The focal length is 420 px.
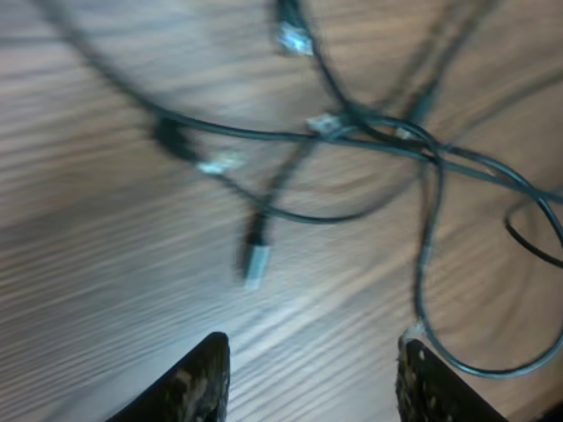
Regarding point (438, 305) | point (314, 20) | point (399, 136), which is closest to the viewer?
point (314, 20)

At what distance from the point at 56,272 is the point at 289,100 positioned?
5.52 inches

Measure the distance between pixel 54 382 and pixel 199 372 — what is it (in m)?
0.184

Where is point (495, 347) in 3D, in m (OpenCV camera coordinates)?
(0.160, 0.103, 0.300)

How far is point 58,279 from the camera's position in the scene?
0.682 feet

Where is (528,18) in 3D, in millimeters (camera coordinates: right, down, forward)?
(152, -118, 242)

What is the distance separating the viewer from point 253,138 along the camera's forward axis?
0.709 ft

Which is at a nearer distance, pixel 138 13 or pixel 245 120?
pixel 138 13

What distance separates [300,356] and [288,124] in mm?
139

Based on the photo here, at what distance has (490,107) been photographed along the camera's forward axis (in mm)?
250

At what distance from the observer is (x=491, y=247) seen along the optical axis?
27.6 cm

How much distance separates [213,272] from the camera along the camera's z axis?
227mm

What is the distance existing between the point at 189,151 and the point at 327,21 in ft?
0.315

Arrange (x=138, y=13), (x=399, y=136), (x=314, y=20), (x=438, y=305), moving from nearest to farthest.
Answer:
(x=138, y=13) < (x=314, y=20) < (x=399, y=136) < (x=438, y=305)

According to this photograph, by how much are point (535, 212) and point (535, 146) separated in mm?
47

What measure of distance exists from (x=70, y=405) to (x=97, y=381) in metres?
0.018

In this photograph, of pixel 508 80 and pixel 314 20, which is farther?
pixel 508 80

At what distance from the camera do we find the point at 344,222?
24.1 centimetres

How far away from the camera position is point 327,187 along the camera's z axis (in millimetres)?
233

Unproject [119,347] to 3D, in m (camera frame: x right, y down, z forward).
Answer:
(-0.083, 0.070, 0.224)

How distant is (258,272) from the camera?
23.5 centimetres

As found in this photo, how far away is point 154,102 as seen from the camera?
0.200m
